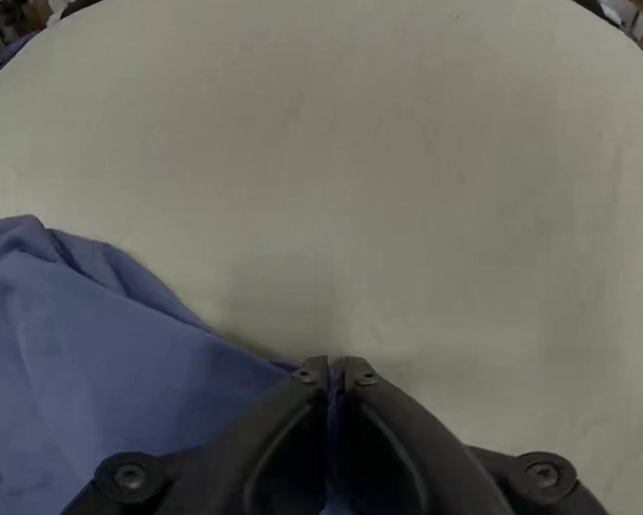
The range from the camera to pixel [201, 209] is 17.7 centimeters.
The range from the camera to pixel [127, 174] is 18.2 centimeters.
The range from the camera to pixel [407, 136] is 17.2 centimeters.
